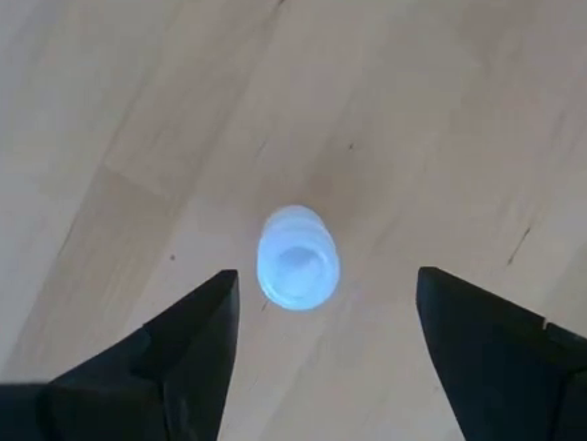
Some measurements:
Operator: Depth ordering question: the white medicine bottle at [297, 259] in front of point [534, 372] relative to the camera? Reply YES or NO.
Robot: NO
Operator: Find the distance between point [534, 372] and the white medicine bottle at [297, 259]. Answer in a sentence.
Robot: It's about 10.0 cm.
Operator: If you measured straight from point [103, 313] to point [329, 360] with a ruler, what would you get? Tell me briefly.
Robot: About 12.3 cm apart.
